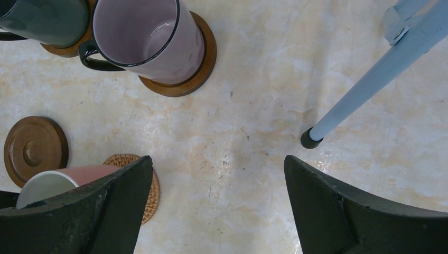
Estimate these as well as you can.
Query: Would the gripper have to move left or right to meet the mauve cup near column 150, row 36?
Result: Left
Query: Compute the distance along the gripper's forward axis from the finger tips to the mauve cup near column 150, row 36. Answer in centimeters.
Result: 18.9 cm
